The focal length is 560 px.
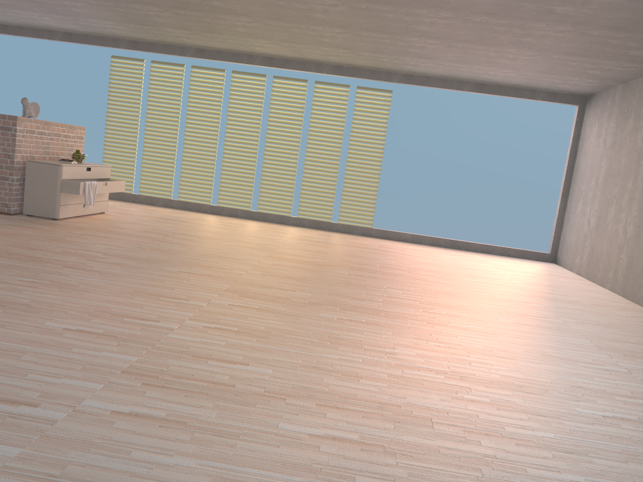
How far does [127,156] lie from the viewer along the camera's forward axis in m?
8.78

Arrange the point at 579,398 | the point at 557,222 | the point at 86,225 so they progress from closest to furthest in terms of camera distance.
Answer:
the point at 579,398
the point at 86,225
the point at 557,222

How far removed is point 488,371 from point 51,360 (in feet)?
7.05

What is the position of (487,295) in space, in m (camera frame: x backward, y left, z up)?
(-5.15, -1.54, -0.50)

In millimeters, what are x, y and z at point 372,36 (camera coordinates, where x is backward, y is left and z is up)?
(-6241, -567, 2291)

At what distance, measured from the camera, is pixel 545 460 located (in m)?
2.08

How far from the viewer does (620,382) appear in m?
3.12

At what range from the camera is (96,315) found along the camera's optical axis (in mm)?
3037

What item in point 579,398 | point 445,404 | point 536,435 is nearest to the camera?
point 536,435

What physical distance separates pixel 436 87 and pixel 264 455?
23.9 feet

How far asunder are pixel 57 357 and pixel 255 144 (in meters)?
6.47

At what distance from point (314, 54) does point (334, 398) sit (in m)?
6.22

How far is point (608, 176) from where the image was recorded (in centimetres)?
690

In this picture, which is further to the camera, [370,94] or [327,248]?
[370,94]

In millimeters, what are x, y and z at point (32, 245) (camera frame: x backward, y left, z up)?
(-4610, 2394, -39)

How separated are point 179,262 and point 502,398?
3.00 meters

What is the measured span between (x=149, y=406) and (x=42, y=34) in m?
8.43

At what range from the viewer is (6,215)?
594cm

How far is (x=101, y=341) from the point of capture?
8.78ft

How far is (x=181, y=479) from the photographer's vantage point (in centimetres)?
165

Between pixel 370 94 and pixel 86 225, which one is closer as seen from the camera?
pixel 86 225

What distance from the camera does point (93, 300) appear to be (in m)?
3.31

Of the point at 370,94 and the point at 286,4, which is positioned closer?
the point at 286,4
